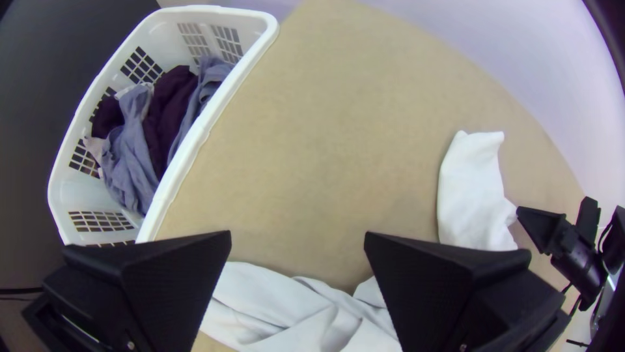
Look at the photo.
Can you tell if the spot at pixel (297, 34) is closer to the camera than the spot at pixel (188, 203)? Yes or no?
no
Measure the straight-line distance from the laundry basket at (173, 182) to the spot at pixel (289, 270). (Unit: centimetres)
17.6 centimeters
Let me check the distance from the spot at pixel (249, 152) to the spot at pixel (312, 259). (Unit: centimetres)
14.4 centimeters
